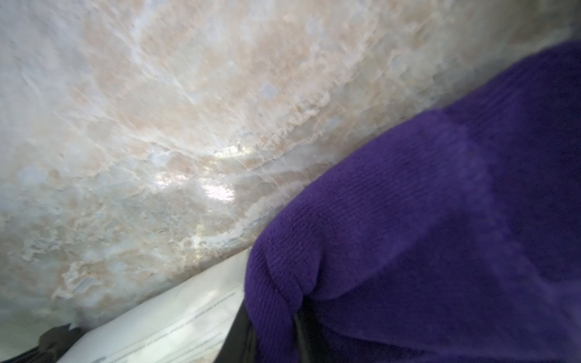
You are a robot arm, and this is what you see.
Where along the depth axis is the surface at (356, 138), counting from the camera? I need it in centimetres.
7.8 cm

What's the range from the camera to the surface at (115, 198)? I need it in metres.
0.093 m

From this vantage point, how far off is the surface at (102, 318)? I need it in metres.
0.125 m

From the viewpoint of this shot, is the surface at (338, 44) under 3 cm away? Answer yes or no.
no

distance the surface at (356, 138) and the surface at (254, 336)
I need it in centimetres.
7.6 cm

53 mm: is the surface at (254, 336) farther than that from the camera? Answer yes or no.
yes

